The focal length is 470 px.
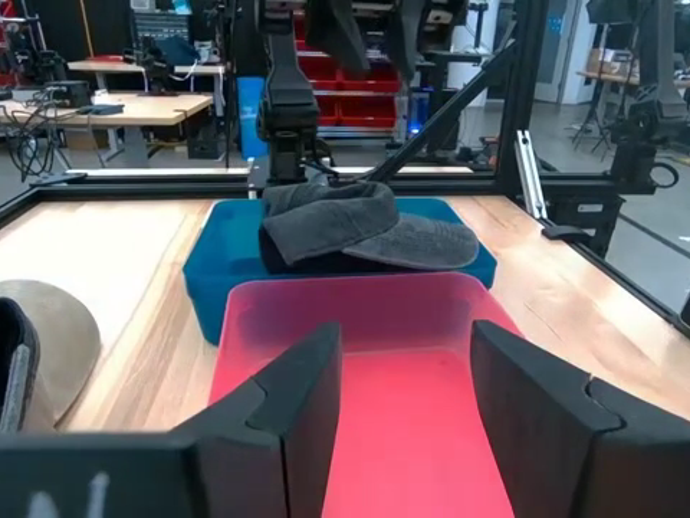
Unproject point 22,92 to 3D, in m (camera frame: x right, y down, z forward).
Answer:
(-1.370, -0.706, 2.031)

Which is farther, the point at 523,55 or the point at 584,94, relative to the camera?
the point at 584,94

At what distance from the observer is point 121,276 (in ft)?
1.631

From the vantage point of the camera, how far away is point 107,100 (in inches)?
86.00

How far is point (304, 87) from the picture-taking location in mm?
677

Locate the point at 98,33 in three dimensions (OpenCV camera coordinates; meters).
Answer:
(-1.750, -1.599, 3.378)

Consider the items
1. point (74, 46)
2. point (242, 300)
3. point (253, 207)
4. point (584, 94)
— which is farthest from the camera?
point (584, 94)

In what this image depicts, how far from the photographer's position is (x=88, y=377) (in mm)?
352

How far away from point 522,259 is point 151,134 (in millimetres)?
2177

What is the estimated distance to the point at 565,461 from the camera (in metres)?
0.063

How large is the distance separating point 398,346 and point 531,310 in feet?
0.501

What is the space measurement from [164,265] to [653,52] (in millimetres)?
752

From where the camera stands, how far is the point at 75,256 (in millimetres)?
539

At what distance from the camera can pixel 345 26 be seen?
0.369m

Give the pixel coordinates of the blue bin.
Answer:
(212, 266)

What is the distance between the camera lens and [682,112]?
2.352 ft

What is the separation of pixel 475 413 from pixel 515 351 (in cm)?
25.9

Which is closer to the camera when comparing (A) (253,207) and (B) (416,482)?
(B) (416,482)

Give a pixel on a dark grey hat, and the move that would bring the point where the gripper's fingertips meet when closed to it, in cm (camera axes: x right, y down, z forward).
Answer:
(362, 232), offset (0.0, -4.2, 28.1)
